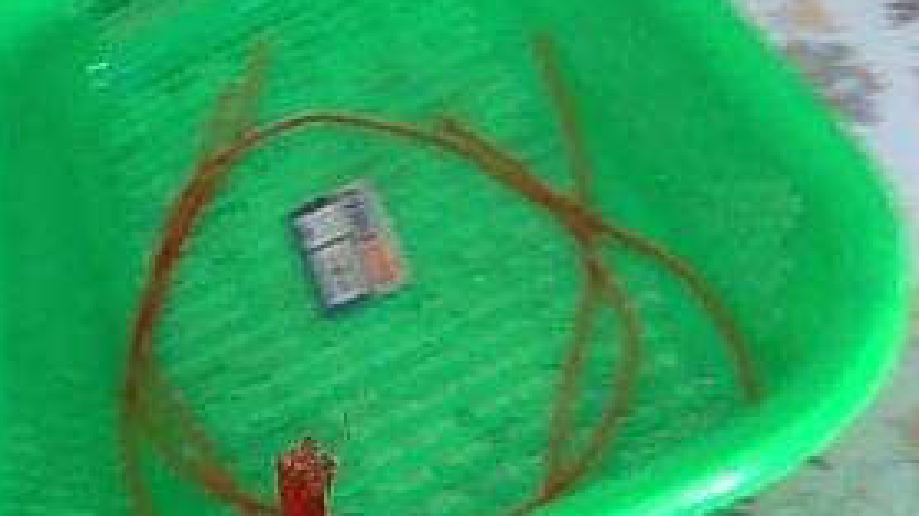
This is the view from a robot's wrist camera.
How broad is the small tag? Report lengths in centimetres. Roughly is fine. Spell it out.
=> Four centimetres.
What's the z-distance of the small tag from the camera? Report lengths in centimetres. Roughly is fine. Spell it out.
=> Forty-eight centimetres.
